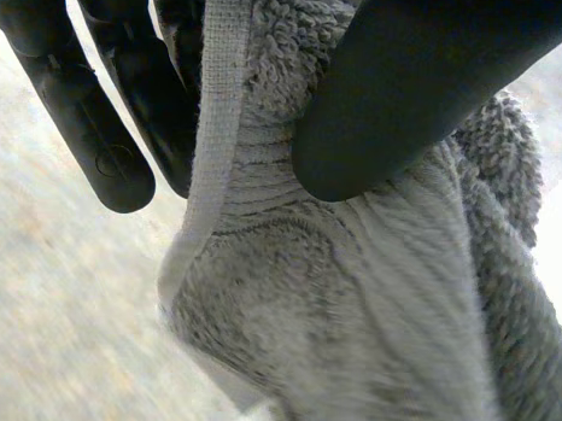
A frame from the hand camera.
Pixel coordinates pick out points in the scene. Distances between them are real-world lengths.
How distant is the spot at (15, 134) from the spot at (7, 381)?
Roughly 28.7 cm
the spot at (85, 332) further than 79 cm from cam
No
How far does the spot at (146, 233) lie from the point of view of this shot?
Roughly 57.0 cm
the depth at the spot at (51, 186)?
Roughly 55.0 cm
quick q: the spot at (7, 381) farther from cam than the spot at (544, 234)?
No
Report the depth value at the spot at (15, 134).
Roughly 54.8 cm
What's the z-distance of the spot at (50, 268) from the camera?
Roughly 53.8 cm
